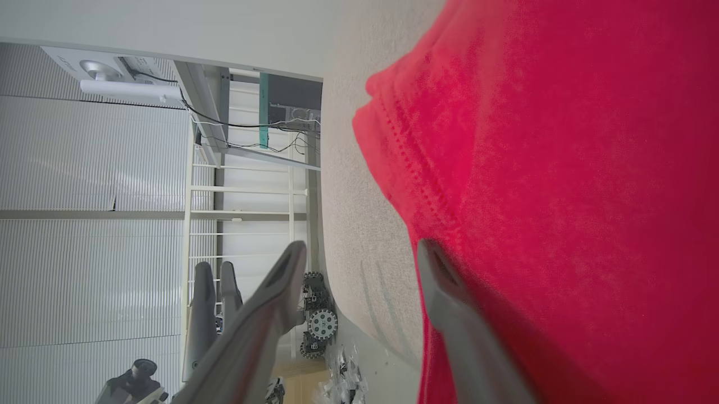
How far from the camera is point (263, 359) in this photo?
0.219ft

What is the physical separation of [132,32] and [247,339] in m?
0.939

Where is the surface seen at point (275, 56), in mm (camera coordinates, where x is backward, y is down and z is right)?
(-778, -471, -240)

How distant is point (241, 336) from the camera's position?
0.213 feet

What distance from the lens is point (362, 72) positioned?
305 mm

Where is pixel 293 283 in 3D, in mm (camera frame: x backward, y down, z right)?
(-86, 19, -21)

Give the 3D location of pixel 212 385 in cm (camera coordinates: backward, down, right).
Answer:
(-5.4, 3.2, -3.0)

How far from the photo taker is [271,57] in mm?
781

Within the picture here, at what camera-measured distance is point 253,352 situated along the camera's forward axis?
64 mm

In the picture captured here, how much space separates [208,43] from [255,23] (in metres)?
0.145

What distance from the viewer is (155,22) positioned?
25.27 inches

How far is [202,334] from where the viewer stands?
18.0 cm

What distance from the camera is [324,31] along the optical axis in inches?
28.12

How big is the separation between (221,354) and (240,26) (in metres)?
0.857

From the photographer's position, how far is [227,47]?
2.413ft
